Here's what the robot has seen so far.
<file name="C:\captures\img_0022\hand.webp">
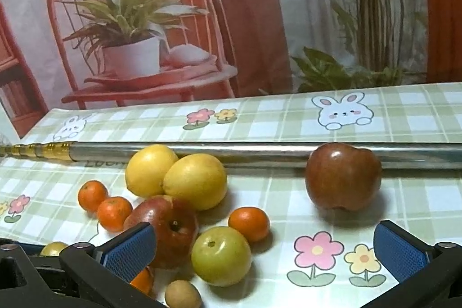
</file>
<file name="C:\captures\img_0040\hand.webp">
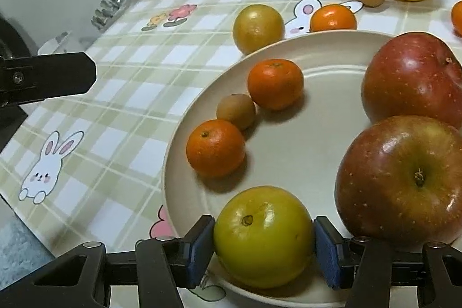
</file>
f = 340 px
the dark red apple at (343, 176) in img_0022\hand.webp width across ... 6 centimeters
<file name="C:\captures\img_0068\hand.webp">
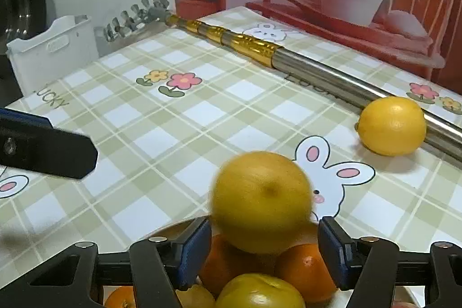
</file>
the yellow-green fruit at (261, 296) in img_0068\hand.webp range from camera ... 15 centimeters
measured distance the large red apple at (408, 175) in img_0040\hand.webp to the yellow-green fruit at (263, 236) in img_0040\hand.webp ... 6 centimeters
